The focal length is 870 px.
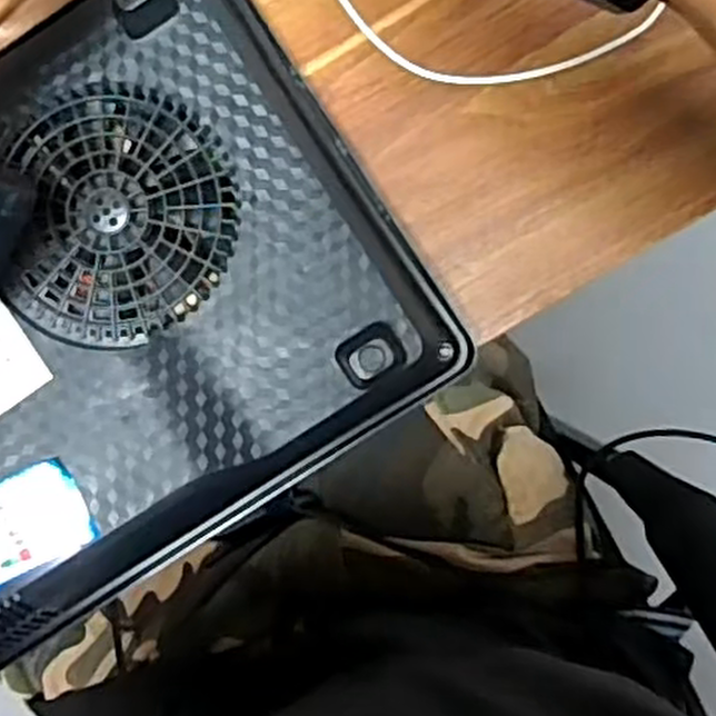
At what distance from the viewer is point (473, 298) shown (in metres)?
0.463

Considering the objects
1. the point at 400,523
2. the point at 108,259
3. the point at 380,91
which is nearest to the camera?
the point at 108,259

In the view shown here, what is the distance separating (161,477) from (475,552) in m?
0.279

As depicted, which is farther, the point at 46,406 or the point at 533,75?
the point at 533,75

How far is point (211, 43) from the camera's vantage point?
416 millimetres

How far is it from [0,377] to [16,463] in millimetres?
43

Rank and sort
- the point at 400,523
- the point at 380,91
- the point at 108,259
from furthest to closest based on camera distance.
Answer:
the point at 400,523 → the point at 380,91 → the point at 108,259

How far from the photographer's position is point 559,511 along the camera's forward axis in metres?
0.630

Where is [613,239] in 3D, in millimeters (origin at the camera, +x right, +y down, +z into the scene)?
(132, -62, 462)

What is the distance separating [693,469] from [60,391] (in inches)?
18.40

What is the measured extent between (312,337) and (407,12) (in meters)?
0.180

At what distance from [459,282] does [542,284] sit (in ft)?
0.141

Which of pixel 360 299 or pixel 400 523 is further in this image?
pixel 400 523

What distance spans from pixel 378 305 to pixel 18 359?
17.8 centimetres

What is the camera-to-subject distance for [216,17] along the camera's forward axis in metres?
0.415

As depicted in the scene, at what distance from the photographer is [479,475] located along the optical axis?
62.7 cm

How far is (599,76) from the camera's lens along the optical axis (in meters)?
0.458

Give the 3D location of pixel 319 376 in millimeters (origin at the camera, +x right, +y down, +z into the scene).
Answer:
(-19, 9, 428)

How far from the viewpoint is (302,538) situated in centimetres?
64.8

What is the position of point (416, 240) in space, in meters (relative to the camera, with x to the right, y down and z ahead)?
(0.030, -0.062, 0.458)

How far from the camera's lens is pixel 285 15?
45.5 cm

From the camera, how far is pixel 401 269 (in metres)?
0.437
